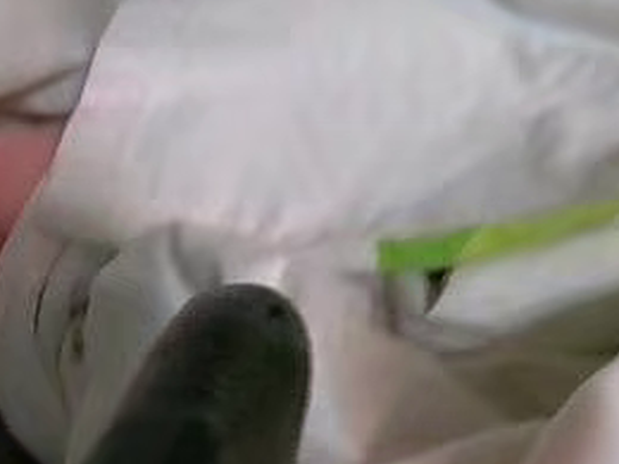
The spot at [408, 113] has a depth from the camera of 22.8 cm.
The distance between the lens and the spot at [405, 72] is 22.6 cm.
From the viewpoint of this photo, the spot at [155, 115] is 21.2 cm away.
